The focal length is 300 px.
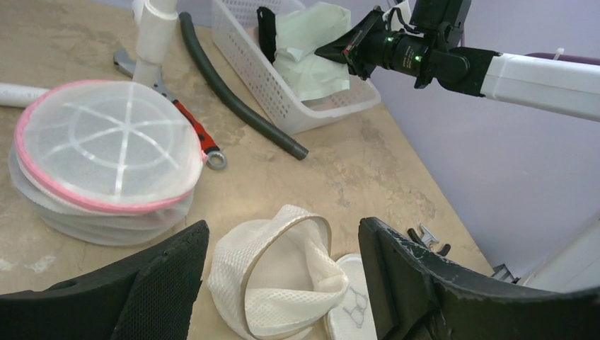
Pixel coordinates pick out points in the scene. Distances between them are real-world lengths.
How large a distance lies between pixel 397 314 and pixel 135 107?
1.008 ft

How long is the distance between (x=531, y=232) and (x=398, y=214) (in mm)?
312

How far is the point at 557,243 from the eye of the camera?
2.071 ft

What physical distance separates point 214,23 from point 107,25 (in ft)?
0.586

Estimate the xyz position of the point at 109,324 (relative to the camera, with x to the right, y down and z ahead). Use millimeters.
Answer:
(-47, 37, 73)

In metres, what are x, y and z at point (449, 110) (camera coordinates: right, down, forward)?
(0.374, -0.162, 0.779)

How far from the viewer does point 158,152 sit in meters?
0.292

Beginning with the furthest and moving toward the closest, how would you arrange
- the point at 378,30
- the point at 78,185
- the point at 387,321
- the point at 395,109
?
the point at 395,109 > the point at 378,30 > the point at 78,185 > the point at 387,321

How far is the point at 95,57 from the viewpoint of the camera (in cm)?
45.8

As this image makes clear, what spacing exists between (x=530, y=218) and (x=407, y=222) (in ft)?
0.943

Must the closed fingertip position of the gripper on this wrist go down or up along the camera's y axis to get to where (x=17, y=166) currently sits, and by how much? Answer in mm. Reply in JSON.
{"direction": "up", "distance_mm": 30}

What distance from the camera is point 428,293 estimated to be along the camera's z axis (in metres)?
0.083

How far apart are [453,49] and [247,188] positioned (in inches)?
13.72

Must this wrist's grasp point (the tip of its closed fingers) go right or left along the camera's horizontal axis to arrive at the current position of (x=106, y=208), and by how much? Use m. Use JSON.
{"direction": "left", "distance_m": 0.155}

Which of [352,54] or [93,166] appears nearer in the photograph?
[93,166]

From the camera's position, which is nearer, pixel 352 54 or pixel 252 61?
pixel 352 54

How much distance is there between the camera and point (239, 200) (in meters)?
0.449

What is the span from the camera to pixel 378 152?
2.377 ft

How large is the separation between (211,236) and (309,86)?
1.007 ft

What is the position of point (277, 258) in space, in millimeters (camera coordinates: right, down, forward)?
(-38, 120, 425)

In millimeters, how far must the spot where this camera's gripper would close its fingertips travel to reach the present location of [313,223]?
224

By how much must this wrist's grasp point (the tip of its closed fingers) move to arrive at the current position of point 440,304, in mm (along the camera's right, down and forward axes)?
(42, 8, -72)

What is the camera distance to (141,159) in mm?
279

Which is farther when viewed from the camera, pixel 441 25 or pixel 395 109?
pixel 395 109

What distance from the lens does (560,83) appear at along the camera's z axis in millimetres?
338

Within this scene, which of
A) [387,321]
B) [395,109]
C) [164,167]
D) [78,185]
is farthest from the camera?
[395,109]

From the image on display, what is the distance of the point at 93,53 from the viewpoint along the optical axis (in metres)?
0.460
